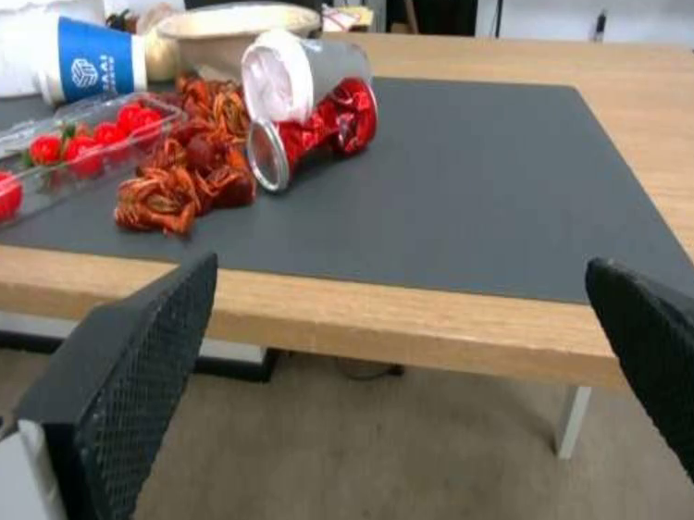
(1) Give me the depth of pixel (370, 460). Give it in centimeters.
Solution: ~107.9 cm
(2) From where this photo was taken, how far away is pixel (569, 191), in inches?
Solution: ~14.3 in
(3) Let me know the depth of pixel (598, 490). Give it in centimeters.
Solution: ~100.1 cm
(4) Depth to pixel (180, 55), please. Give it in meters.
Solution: ~0.620 m
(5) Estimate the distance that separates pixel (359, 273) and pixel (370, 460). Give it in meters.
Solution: ~0.856 m
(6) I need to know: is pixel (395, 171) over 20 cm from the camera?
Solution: yes
